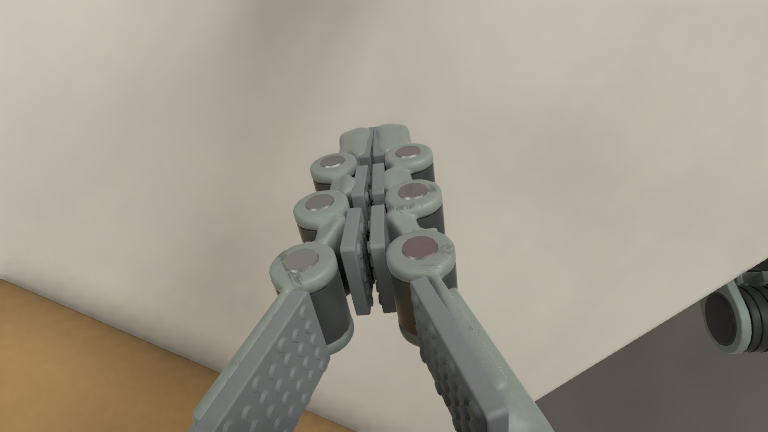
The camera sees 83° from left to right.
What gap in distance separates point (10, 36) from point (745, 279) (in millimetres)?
809

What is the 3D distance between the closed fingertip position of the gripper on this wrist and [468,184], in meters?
0.107

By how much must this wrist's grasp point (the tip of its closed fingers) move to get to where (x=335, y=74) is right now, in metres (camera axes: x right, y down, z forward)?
(-0.021, -0.055, 0.063)

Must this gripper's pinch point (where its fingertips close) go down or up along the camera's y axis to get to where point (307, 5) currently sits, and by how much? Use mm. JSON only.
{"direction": "up", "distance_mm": 81}

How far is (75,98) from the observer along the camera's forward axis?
222mm

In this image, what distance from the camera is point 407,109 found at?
8.69 inches

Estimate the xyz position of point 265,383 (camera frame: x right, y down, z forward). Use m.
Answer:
(-0.021, 0.030, 0.076)

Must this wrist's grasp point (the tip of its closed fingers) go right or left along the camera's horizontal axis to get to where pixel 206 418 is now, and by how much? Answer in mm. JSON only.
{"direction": "left", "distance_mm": 25}

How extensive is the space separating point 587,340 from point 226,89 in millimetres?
290

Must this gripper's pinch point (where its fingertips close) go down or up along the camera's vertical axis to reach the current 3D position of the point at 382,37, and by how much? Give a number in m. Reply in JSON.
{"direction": "up", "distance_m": 0.069}

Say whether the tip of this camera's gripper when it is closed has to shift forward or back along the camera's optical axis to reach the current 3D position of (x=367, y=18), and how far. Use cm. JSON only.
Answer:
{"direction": "forward", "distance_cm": 4.9}

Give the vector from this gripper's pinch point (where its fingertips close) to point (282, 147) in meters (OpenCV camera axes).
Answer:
(-0.053, -0.023, 0.085)

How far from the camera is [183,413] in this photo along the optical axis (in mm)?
305

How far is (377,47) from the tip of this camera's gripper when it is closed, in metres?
0.086

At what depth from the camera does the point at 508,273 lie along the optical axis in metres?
0.279

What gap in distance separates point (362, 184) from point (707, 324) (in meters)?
0.702

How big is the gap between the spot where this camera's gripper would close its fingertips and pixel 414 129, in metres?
0.086

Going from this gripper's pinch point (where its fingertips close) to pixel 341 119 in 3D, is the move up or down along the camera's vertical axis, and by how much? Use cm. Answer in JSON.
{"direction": "up", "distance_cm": 3.6}

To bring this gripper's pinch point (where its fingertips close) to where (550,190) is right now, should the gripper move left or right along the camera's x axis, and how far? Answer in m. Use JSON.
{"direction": "right", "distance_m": 0.097}

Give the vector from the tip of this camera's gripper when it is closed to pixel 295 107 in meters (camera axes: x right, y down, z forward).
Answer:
(-0.043, -0.042, 0.073)
